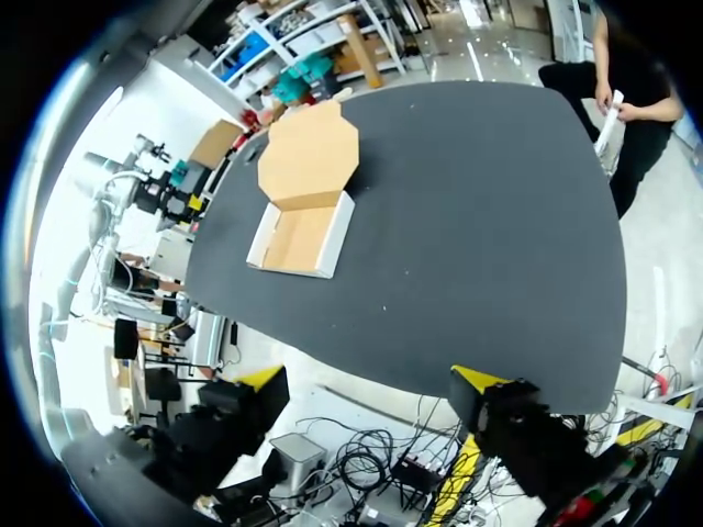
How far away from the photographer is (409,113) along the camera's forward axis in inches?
16.37

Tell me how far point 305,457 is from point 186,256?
2740mm

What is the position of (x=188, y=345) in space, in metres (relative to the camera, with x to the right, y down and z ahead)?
(-1.462, 0.517, 1.408)

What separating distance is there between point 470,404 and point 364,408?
1006mm

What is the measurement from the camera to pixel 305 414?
40.97 inches

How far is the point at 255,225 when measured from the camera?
1.718 ft

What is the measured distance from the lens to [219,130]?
1015 millimetres

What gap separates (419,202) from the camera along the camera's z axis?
13.42 inches

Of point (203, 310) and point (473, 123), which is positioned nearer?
point (473, 123)

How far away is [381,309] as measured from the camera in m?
0.320

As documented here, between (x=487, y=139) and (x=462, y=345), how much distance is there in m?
0.355

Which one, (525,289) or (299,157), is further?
(299,157)

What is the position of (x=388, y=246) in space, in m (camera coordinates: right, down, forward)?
(0.031, -0.053, 0.342)

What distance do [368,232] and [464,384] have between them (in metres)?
0.308

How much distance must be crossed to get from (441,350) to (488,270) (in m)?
0.120

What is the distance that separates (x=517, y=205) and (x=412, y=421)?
94.9 centimetres

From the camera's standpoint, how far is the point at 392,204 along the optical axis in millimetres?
361

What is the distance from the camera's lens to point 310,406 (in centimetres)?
104.3

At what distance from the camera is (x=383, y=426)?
0.870 m

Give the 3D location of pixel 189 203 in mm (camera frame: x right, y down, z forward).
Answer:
(-415, -183, 395)

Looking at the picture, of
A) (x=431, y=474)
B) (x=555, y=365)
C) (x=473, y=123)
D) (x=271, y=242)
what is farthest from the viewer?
(x=431, y=474)

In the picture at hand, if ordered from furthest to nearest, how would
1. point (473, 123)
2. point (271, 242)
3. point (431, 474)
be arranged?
point (431, 474) → point (271, 242) → point (473, 123)

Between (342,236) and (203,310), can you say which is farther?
(203,310)
